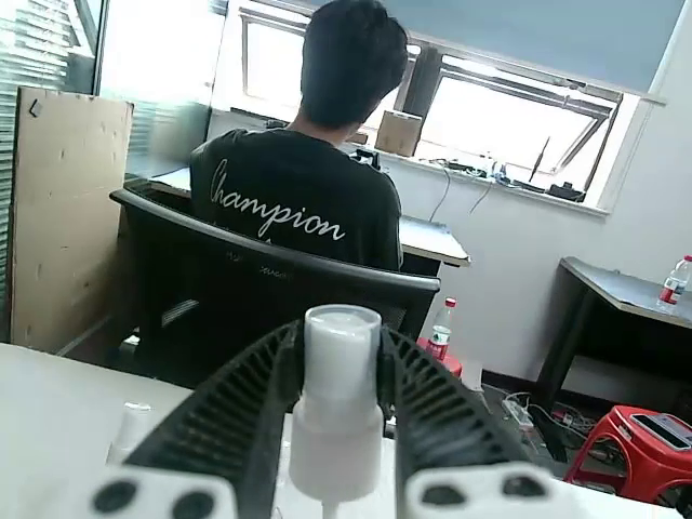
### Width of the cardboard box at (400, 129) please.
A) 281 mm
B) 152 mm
B

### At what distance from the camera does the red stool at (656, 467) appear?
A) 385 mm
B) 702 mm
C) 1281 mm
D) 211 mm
C

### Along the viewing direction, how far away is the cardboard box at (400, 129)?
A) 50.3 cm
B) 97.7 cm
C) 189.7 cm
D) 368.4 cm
C

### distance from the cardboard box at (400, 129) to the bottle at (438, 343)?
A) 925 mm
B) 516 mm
A

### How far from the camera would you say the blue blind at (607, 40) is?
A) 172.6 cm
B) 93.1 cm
A

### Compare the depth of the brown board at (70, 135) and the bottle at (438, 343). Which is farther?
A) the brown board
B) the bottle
B

